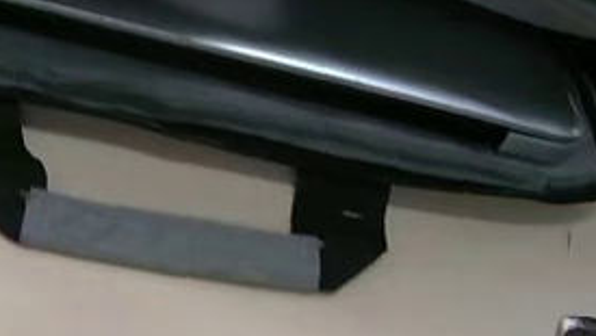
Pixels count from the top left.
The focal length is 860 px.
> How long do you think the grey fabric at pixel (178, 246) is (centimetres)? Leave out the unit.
9.3
